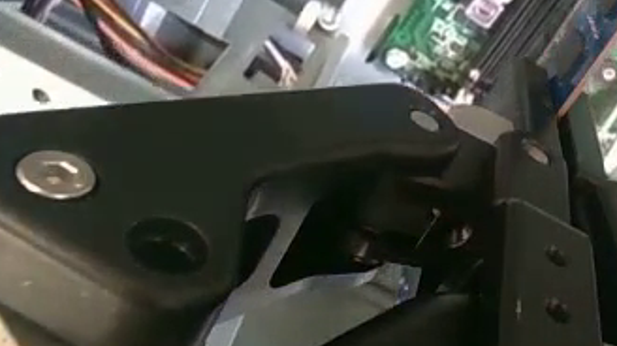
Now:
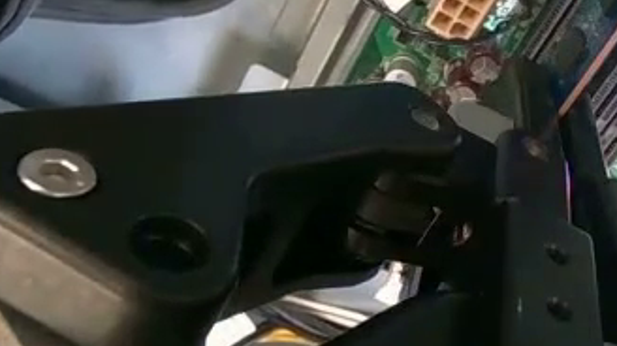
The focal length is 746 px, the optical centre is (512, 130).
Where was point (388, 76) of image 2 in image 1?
out of view
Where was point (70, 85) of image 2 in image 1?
out of view
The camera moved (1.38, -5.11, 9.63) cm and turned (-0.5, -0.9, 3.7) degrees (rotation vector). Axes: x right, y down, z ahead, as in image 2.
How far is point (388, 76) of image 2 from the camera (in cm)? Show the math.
Match in image 1: out of view, so can't triangulate
Depth by eye ≈ 17.2 cm
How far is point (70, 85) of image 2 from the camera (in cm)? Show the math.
Match in image 1: out of view, so can't triangulate
Depth by eye ≈ 19.4 cm
